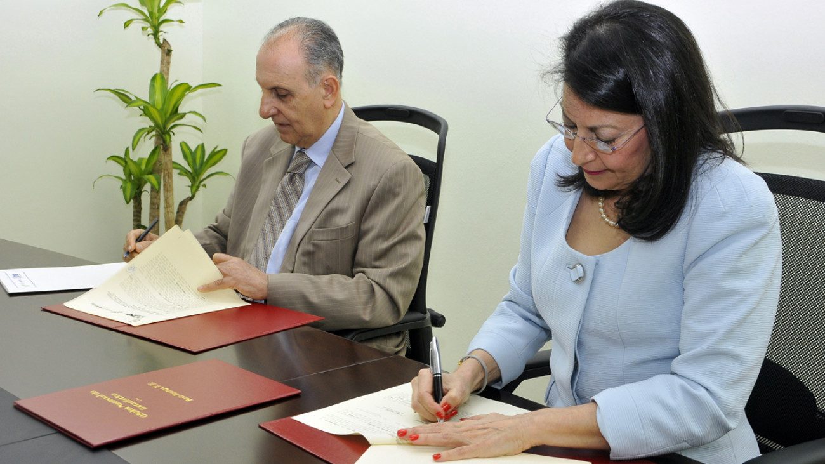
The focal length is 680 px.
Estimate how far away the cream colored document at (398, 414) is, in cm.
98.5
